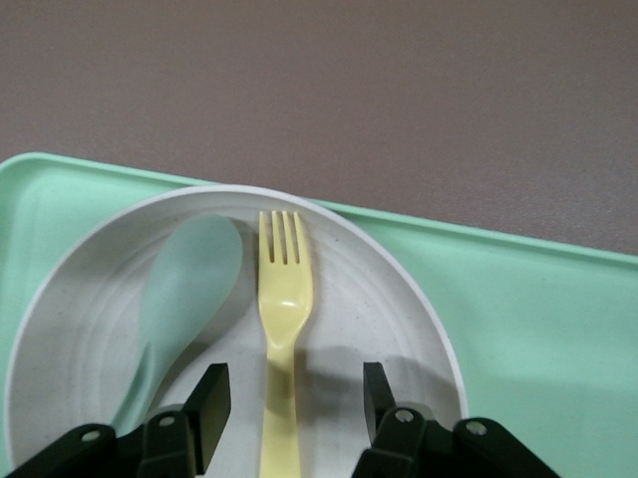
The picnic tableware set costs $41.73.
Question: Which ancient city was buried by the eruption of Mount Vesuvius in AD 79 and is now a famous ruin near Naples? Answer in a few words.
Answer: Pompeii

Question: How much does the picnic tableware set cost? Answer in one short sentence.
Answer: The picnic tableware set costs $41.73.

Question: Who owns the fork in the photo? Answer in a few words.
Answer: Can't tell from the photo

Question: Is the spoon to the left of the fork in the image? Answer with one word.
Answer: Yes

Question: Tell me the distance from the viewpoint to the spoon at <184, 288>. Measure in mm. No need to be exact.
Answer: 157 mm

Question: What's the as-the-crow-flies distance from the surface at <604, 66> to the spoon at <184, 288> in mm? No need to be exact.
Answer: 206 mm

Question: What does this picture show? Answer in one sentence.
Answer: A pale green spoon and a pale yellow fork lie on a whitish plate on a mint-green tray, with black gripper fingers at the bottom edge.

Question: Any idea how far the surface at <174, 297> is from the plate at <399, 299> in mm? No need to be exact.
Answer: 92 mm

